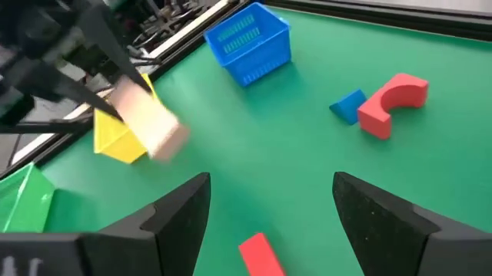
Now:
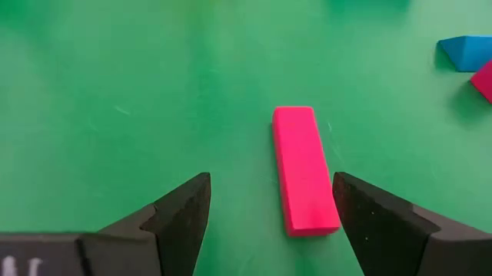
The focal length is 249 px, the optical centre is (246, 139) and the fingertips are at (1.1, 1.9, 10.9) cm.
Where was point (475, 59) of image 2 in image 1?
[351, 112]
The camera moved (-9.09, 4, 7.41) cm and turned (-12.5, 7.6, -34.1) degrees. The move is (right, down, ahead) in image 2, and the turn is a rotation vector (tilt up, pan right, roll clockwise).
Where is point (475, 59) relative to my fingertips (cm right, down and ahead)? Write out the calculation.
Match in image 1: (351, 112)
Lens distortion: small
Without the rotation = (351, 112) rotated by (12.5, -7.6, 34.1) degrees = (330, 115)
Parallax in x = 330 − 475 = -145 px
Pixels from centre = 330 − 246 = 84 px
Depth = (focal length × move right − pixels from centre × move ahead) ÷ parallax = (249 × (-9.09) − 84 × 7.41) ÷ (-145) = (-2263.41 − 622.44) ÷ (-145) = -2885.85 ÷ (-145) = 19.9 cm
Right of the camera ≈ 18.5 cm
Down from the camera ≈ -6.5 cm
From the fingertips = (right, down, depth) − fingertips = (18.5, -6.5, 19.9) − (1.1, 1.9, 10.9) = (17.4, -8.4, 9.0) cm
Would closing now pinch that exact spot? no
